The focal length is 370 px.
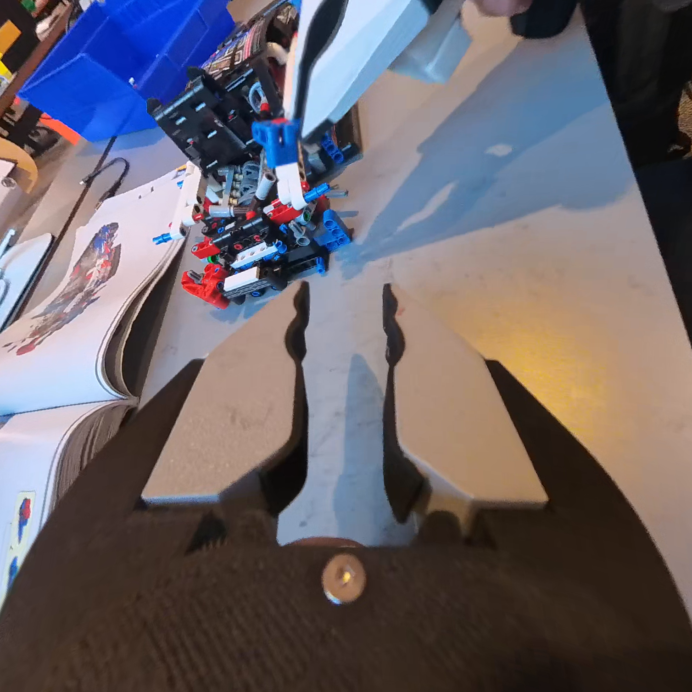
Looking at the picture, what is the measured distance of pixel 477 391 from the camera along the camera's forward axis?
8.5cm

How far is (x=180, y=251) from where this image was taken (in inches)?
12.36

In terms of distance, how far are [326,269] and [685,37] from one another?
777 mm

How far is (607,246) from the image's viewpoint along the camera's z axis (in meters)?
0.146

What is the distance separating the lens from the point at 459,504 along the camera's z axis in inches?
2.58

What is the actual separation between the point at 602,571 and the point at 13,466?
316 mm

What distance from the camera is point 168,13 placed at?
1.696ft

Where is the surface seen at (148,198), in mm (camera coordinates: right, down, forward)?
(-212, -161, 389)

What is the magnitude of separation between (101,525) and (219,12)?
61.6 cm

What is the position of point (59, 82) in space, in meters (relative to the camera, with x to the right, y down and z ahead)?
(-0.361, -0.335, 0.445)

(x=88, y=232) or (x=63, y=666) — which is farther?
(x=88, y=232)

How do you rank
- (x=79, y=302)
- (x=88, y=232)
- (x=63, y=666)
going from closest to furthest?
1. (x=63, y=666)
2. (x=79, y=302)
3. (x=88, y=232)

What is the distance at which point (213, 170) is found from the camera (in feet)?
0.794

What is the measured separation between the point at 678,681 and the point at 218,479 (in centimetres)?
6.8

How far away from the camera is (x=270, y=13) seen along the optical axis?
0.807ft

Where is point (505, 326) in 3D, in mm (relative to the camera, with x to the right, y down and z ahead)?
(67, -9, 155)

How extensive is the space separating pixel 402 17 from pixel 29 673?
0.175 metres

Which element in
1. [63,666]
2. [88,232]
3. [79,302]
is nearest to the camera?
[63,666]

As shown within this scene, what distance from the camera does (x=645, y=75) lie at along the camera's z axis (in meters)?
0.566

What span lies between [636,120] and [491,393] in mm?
845

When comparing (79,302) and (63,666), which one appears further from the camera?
(79,302)

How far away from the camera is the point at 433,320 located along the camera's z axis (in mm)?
109
